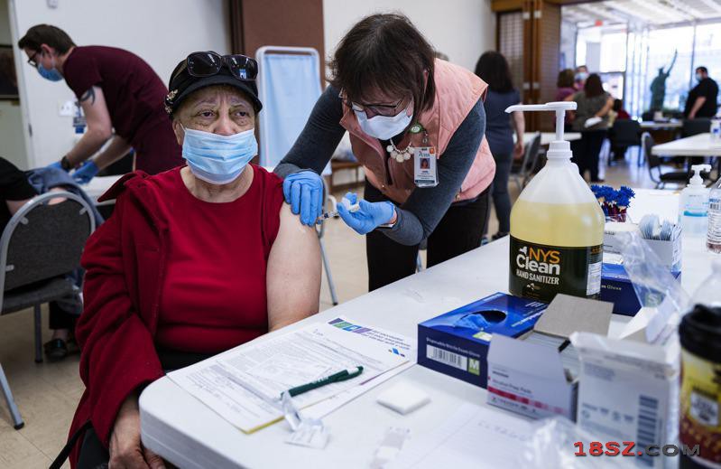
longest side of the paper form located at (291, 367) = 30.2 cm
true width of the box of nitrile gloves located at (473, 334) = 10.5 cm
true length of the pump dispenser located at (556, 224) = 27.8 cm
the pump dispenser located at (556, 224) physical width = 13.1 cm
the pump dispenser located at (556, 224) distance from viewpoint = 122.3 cm
